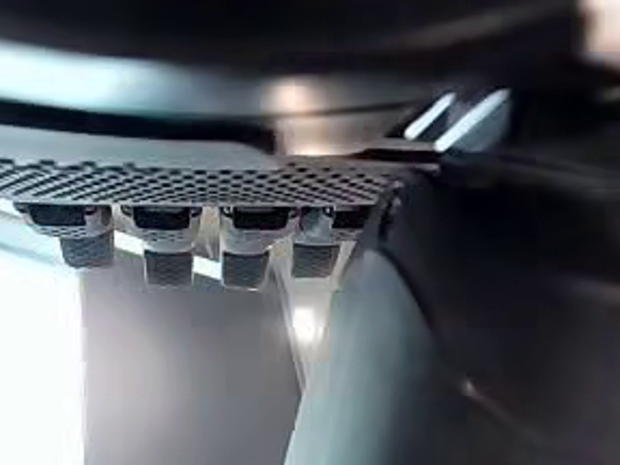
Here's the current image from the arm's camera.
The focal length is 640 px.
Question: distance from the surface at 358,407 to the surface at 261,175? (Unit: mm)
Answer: roughly 27 mm

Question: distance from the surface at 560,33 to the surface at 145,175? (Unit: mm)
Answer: roughly 43 mm

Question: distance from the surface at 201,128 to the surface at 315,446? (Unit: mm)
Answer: roughly 34 mm

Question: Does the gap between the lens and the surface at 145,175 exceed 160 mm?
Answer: no

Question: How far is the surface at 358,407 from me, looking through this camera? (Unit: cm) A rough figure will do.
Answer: 6 cm or so.

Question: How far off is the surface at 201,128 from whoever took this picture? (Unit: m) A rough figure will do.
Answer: I'd estimate 0.06 m.

